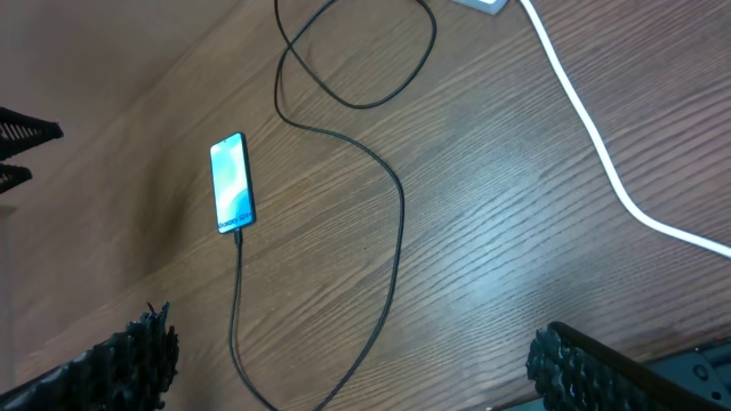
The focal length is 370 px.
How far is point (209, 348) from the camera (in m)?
0.577
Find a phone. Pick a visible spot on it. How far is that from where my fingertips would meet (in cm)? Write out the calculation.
Where the fingertips would meet: pixel (361, 340), depth ≈ 9.5 cm
Phone: pixel (230, 158), depth ≈ 60.9 cm
Forward = object depth - fingertip depth = 60.9 - 9.5 = 51.4 cm
Right of the fingertips ≈ -21.7 cm
Down from the fingertips ≈ -11.0 cm
Straight-line distance = √(forward² + right² + down²) = √(51.4² + (-21.7)² + (-11.0)²) = 56.9 cm
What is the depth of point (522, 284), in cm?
39.4
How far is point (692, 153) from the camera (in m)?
0.346
